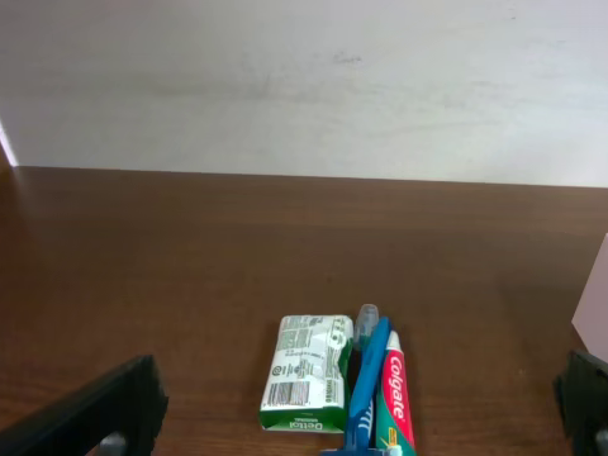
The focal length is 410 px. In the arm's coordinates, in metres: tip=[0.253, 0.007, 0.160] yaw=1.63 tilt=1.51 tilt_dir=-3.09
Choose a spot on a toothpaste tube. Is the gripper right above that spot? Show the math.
Toothpaste tube: at (393, 423)
Going straight down, the gripper lands: below the image
Gap right in the image ≈ 0.023 m
Gap up in the image ≈ 0.094 m
Image right, in the arm's axes = (cos(yaw), sin(yaw)) = (cos(1.63), sin(1.63)) = (-0.059, 0.998)
Image up, in the arm's axes = (-sin(yaw), cos(yaw)) = (-0.998, -0.059)
Move = gap right × image right + gap up × image up = 0.023 × (-0.059, 0.998) + 0.094 × (-0.998, -0.059) = (-0.095, 0.017) m
Goal = tip + move = (0.253, 0.007) + (-0.095, 0.017) = (0.158, 0.024) m
Length of the move = √((-0.095)² + 0.017²) = 0.097 m
Lined up (within 0.02 m)? 0.097 ≥ 0.02, so no
